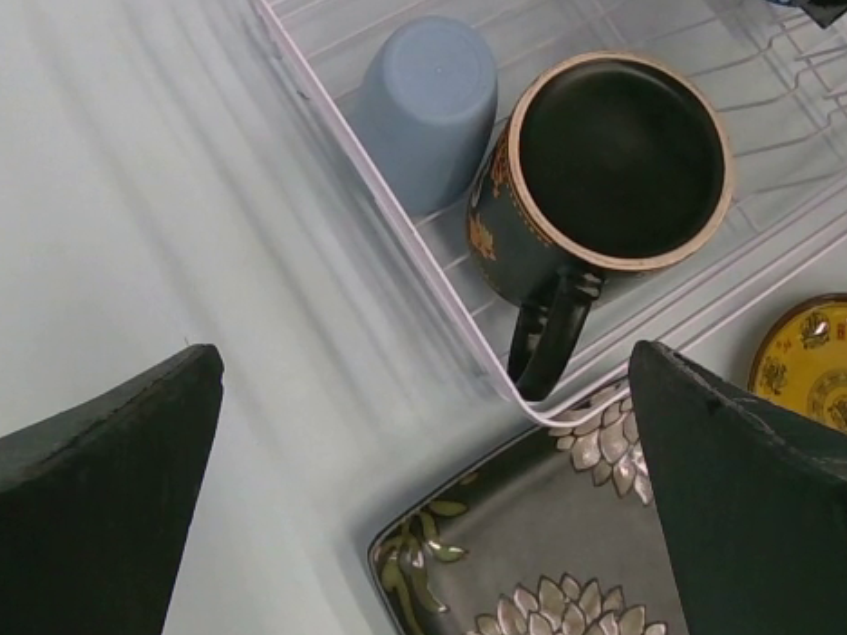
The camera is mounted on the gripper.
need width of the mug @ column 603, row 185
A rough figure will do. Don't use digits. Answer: Eight centimetres
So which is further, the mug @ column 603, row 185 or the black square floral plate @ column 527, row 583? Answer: The black square floral plate
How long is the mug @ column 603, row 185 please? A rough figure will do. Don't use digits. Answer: Fourteen centimetres
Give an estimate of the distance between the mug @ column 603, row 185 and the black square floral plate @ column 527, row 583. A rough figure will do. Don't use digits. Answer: Twenty-one centimetres
